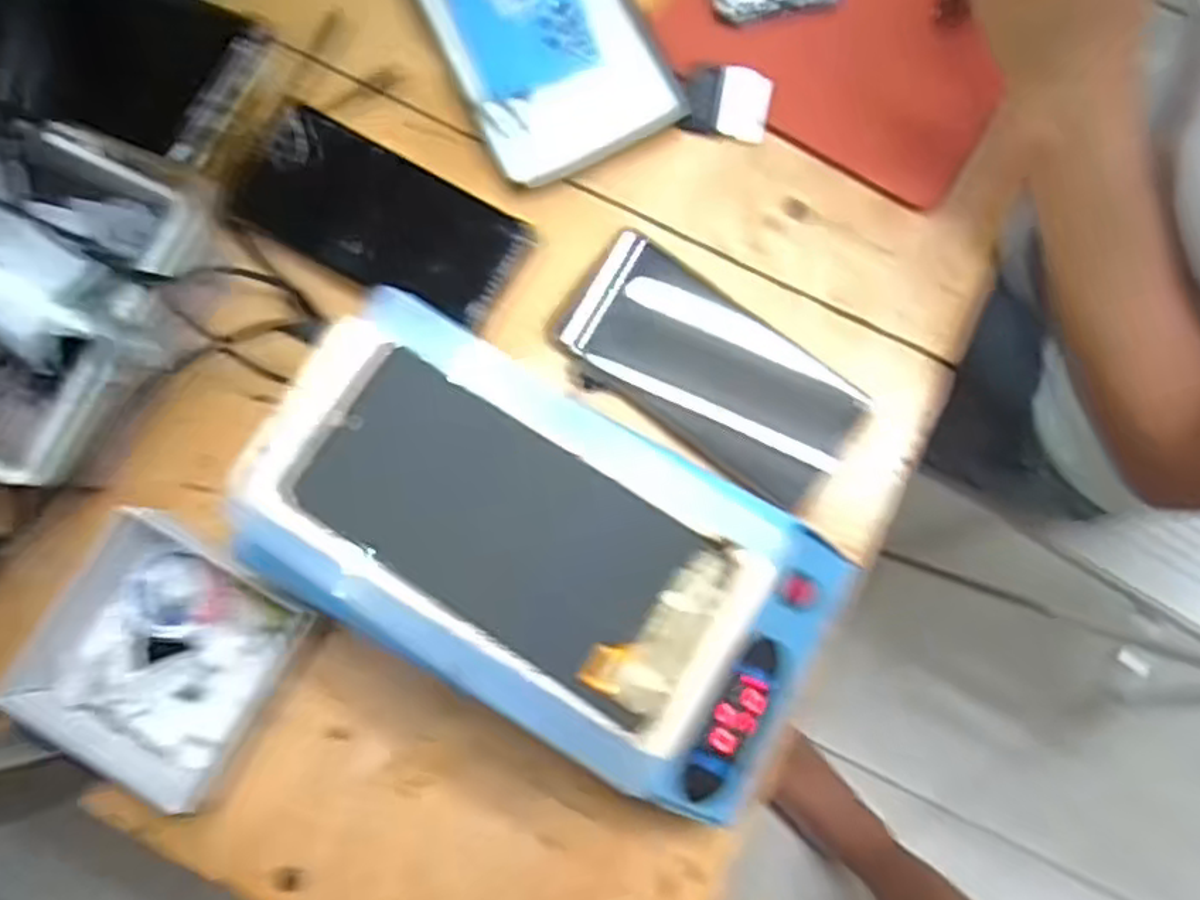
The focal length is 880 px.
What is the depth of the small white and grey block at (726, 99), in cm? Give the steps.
Endpoints: (682, 89), (773, 89)
Real size: about 5.2 cm
Size in pixels = 773 - 682 = 91 px
Distance from the camera = focal length * real size / size in pixels = 880 * 5.2 / 91 = 50.3 cm
